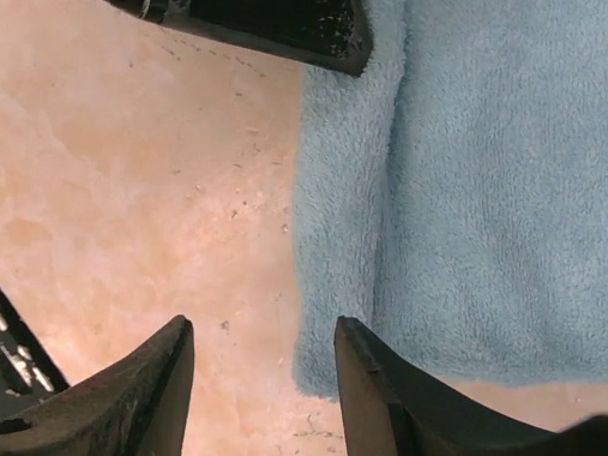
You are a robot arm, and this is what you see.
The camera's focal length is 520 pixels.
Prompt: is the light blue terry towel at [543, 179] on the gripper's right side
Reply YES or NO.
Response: YES

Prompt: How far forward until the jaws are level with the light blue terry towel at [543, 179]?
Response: Close to 60 mm.

